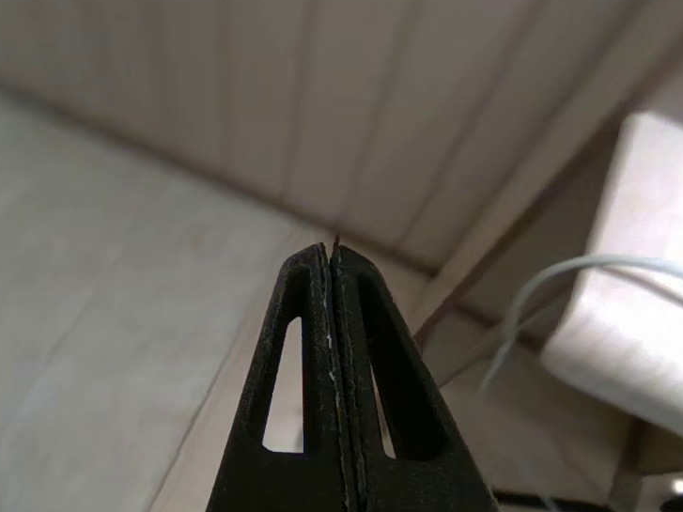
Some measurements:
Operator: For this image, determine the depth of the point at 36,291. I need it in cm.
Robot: 107.4
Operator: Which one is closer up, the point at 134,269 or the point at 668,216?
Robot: point at 668,216
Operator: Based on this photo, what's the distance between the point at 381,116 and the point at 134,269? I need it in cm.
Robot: 54.9
